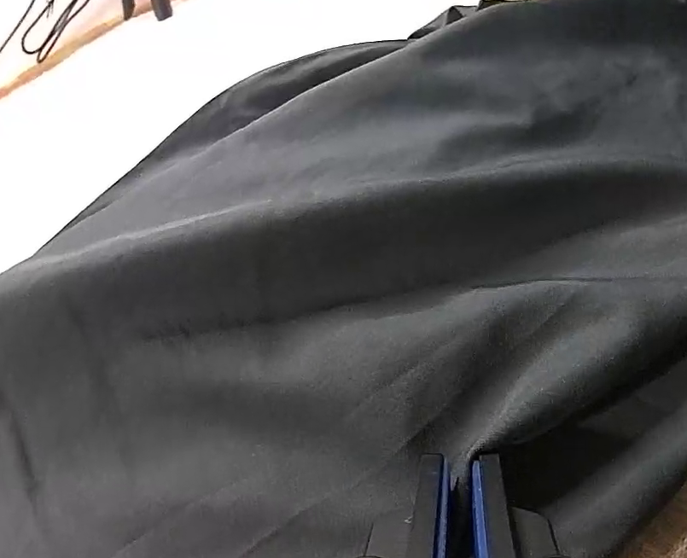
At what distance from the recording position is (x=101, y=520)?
0.413 feet

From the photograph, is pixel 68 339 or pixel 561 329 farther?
pixel 68 339

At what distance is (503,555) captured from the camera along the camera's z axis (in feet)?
0.24

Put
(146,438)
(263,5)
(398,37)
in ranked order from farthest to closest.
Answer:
(263,5) → (398,37) → (146,438)

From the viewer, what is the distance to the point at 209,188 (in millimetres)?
199

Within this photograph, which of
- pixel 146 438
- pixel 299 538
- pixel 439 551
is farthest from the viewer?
pixel 146 438

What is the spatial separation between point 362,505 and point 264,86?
7.75 inches

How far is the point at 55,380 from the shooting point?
15.3 cm

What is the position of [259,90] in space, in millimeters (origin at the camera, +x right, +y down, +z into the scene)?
(-43, -90, 240)

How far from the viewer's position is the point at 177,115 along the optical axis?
277 millimetres

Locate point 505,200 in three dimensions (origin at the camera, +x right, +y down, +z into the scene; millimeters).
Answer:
(50, -25, 157)

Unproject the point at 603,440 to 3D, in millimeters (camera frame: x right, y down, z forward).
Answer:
(64, 40, 114)

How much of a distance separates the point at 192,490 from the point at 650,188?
17.4 cm

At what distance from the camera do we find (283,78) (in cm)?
24.2

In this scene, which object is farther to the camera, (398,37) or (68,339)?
(398,37)

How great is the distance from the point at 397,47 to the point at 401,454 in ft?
0.63

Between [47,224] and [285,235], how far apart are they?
0.526 feet

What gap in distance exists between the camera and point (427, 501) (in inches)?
3.63

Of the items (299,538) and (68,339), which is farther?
(68,339)

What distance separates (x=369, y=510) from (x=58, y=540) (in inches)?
3.73

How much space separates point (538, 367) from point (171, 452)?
10.2 cm

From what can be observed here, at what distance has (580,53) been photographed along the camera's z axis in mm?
216

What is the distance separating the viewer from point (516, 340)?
0.13m
